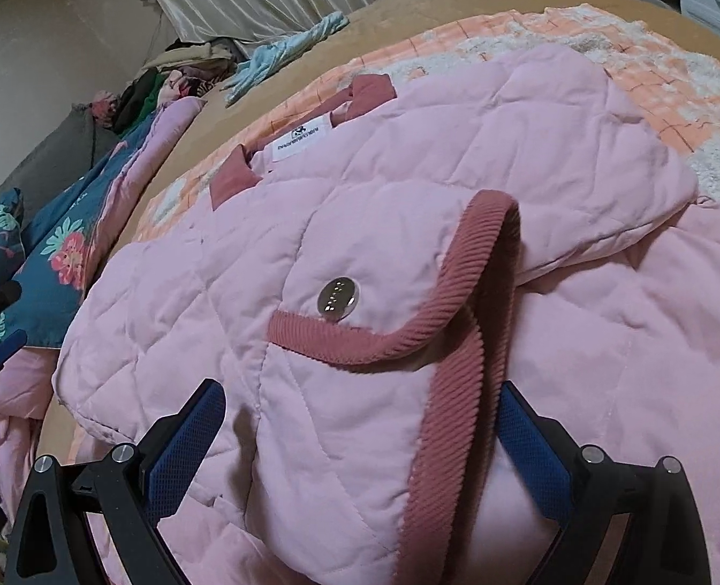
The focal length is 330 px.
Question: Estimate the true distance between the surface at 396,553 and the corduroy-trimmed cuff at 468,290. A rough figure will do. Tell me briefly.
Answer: Around 9 cm.

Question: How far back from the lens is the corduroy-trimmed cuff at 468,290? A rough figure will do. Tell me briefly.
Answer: The camera is 10 cm from the corduroy-trimmed cuff at 468,290.

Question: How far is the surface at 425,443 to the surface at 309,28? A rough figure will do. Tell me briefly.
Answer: Close to 268 cm.

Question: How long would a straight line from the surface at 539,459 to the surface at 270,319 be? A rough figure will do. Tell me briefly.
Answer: Looks like 12 cm.

